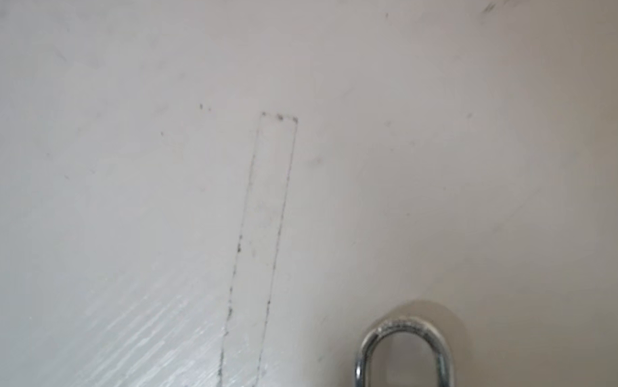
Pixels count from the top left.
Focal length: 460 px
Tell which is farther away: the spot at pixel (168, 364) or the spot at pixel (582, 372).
The spot at pixel (168, 364)
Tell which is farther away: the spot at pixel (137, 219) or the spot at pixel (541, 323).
The spot at pixel (137, 219)
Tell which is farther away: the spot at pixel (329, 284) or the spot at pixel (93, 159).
The spot at pixel (93, 159)
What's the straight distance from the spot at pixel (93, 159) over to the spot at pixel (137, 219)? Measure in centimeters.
2.4 centimetres
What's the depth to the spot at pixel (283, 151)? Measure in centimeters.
14.0 centimetres
